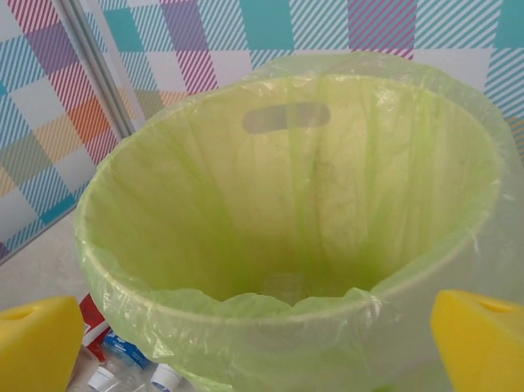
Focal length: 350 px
Q1. How much should the hand move in the plane normal to the approach direction to point right at the bottle at [117, 374]? Give it in mm. Number only. Use signs: + is right and down.
A1. (-158, 315)

Q2. The green bag at [272, 236]: nearer than 240mm to the end effector's fingertips? Write 1 for yes and 0 for no.
A2. 0

Q3. Project the fingertip-to-bottle at [117, 374] vector onto the approach axis: how long is it? Give it in mm. Number only.
A3. 197

